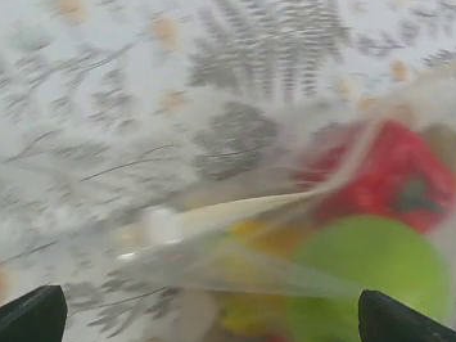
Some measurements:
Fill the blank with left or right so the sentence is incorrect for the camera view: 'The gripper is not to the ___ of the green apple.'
Left.

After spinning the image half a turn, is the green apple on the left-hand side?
Yes.

